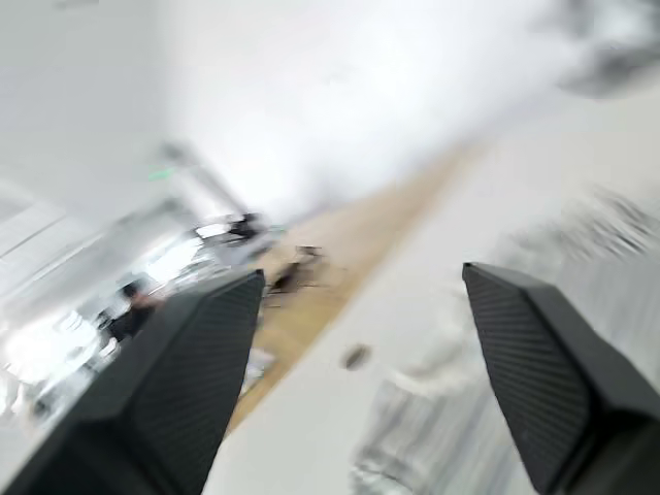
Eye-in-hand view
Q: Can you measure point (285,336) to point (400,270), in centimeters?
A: 28.9 cm
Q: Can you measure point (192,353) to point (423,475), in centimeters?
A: 25.0 cm
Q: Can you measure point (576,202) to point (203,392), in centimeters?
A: 53.8 cm
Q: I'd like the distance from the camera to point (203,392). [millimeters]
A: 67 mm
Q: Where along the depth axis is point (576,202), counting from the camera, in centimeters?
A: 44.7 cm
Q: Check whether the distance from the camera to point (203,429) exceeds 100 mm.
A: no
